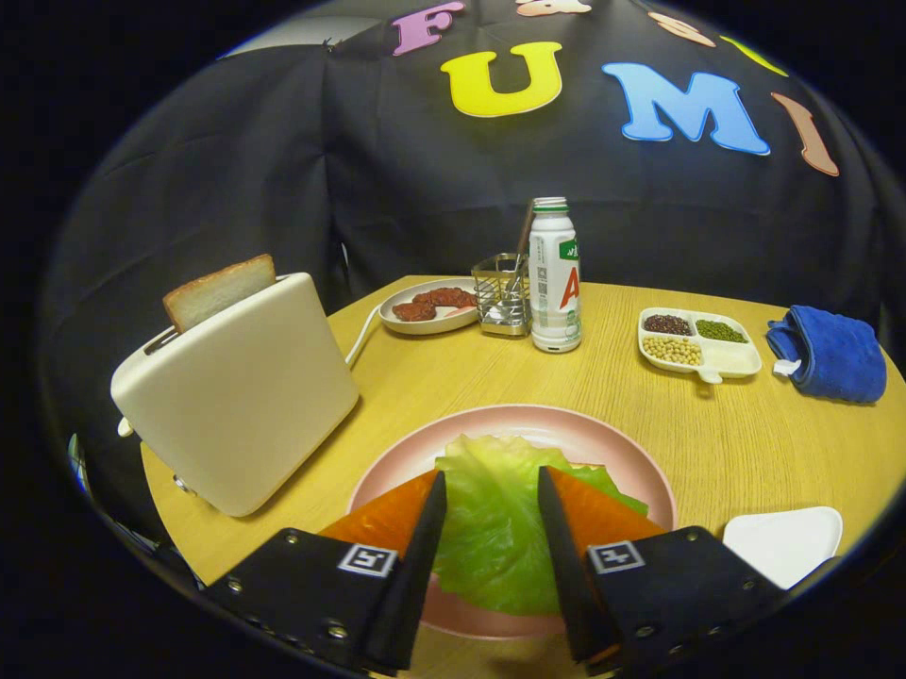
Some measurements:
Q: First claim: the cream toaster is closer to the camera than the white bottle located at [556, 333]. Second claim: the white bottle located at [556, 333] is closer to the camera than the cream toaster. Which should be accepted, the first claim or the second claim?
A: The first claim
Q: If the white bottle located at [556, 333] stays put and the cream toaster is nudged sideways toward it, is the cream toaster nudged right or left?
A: Right
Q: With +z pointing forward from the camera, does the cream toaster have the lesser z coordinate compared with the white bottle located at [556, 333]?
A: Yes
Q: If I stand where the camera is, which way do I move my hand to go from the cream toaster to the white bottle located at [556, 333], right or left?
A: Right
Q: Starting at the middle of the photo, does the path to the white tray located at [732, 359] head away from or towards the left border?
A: Away from
